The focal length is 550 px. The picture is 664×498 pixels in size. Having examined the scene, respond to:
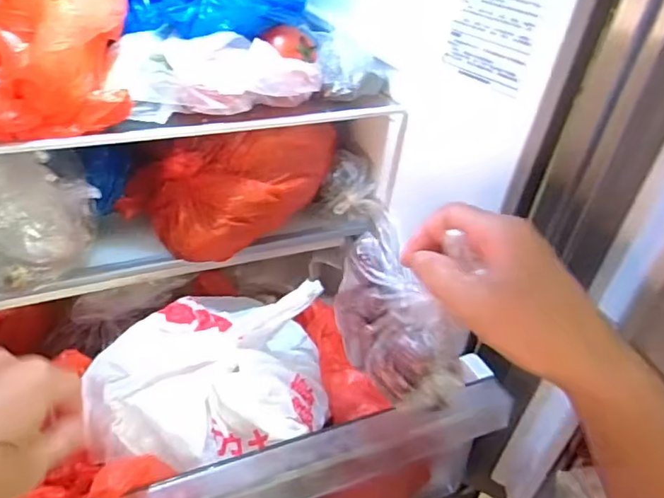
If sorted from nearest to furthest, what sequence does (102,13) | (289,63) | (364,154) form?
(102,13) → (289,63) → (364,154)

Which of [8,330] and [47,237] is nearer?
[47,237]

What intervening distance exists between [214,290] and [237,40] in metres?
0.262

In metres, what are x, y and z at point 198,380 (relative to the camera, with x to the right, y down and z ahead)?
(-0.105, 0.102, 0.422)

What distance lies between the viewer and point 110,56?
0.426m

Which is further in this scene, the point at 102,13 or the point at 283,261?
the point at 283,261

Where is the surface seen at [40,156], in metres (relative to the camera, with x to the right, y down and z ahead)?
(-0.265, -0.084, 0.463)

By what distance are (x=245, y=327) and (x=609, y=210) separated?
0.960ft

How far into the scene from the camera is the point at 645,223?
1.282ft

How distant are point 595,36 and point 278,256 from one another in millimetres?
356

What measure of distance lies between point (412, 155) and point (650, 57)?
0.745 feet

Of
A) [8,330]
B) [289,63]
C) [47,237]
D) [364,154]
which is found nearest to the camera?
[47,237]

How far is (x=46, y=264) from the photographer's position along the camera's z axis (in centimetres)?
42.8

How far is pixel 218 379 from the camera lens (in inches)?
16.90

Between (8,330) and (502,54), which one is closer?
(502,54)

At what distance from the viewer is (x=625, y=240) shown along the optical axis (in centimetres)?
40.8

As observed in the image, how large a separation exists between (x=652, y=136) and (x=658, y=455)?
0.197 metres

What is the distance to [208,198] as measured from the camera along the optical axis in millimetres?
488

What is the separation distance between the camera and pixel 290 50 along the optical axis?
48.0cm

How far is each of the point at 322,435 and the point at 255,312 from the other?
0.126m

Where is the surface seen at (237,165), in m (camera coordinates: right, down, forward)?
(-0.089, -0.078, 0.502)

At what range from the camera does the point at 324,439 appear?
400mm

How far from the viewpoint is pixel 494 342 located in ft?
1.044
